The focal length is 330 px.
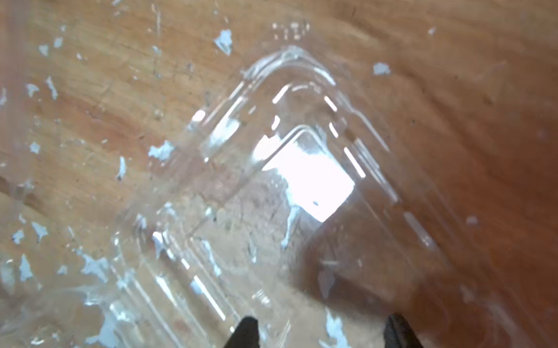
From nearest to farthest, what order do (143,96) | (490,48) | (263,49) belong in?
(490,48)
(263,49)
(143,96)

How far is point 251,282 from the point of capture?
0.403 feet

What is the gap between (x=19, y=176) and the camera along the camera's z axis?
161 mm

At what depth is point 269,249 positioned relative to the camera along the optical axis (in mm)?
116

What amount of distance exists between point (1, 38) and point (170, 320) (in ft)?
0.414

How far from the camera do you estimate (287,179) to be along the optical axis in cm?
10.8

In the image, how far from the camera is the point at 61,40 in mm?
134

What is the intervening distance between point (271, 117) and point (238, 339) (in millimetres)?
59

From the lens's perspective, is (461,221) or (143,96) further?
(143,96)

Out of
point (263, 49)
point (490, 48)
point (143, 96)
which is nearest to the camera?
point (490, 48)

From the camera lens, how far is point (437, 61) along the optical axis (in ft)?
0.265

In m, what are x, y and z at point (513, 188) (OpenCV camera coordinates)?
(0.063, 0.004, 0.080)

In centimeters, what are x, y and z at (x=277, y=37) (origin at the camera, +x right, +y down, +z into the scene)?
(0.0, -3.9, 9.8)

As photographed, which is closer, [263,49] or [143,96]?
[263,49]

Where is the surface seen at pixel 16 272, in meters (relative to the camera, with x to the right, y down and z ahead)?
(-0.121, 0.042, 0.177)

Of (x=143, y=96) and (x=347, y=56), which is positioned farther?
(x=143, y=96)

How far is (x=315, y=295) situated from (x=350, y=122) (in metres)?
0.056

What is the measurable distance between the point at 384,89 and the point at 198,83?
2.43 inches

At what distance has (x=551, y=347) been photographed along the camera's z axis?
85 mm

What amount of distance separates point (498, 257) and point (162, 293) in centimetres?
12.2

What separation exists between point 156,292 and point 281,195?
70mm

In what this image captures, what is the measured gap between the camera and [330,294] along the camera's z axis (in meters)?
0.111

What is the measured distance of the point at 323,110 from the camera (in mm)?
97
